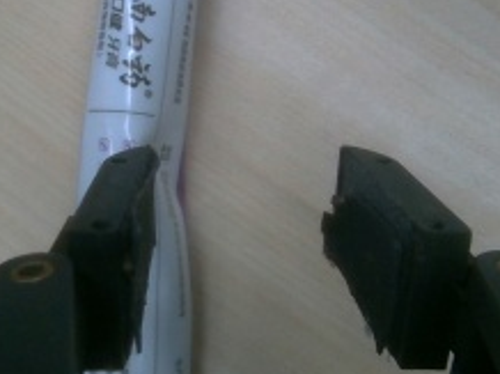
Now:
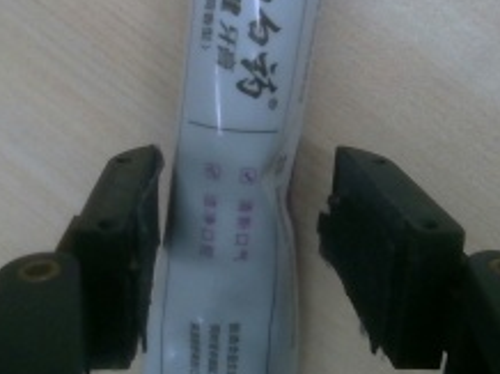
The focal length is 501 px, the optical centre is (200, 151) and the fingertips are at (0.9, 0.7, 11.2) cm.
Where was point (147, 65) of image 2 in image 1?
[78, 99]
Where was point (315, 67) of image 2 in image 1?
[197, 88]
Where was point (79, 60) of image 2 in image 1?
[24, 97]
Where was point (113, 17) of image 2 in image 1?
[52, 64]
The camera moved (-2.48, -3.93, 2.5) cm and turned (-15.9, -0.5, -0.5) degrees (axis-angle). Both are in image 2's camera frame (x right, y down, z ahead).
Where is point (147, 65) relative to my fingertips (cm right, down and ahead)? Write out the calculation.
Match in image 1: (78, 99)
Lens distortion: small
Corrected for the turn = (78, 99) rotated by (15.9, 0.5, 0.5) degrees = (75, -51)
Shift in y = -51 - 65 = -116 px
Pixels from centre = -51 - 151 = -202 px
Depth = (focal length * move down - pixels from centre * move ahead) / shift = (501 * (-3.93) - (-202) * 2.5) / (-116) = (-1968.93 - (-505)) / (-116) = -1463.93 / (-116) = 12.6 cm
Right of the camera = (x - centre x) * depth / focal length = (147 - 200) * 12.6 / 501 = -1.3 cm
Down from the camera = (y - centre y) * depth / focal length = (65 - 151) * 12.6 / 501 = -2.2 cm
Offset = (right, down, depth) - fingertips = (-1.3, -2.2, 12.6) - (0.9, 0.7, 11.2) = (-2.2, -2.9, 1.4) cm
Is that point where the fingertips would close? no
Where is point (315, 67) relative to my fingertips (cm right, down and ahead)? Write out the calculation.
Match in image 1: (197, 88)
Lens distortion: small
Corrected for the turn = (197, 88) rotated by (15.9, 0.5, 0.5) degrees = (203, -62)
Shift in y = -62 - 67 = -129 px
Pixels from centre = -62 - 151 = -213 px
Depth = (focal length * move down - pixels from centre * move ahead) / shift = (501 * (-3.93) - (-213) * 2.5) / (-129) = (-1968.93 - (-532.5)) / (-129) = -1436.43 / (-129) = 11.1 cm
Right of the camera = (x - centre x) * depth / focal length = (315 - 200) * 11.1 / 501 = 2.5 cm
Down from the camera = (y - centre y) * depth / focal length = (67 - 151) * 11.1 / 501 = -1.9 cm
Offset = (right, down, depth) - fingertips = (2.5, -1.9, 11.1) - (0.9, 0.7, 11.2) = (1.6, -2.6, -0.1) cm
Is that point where the fingertips would close? no
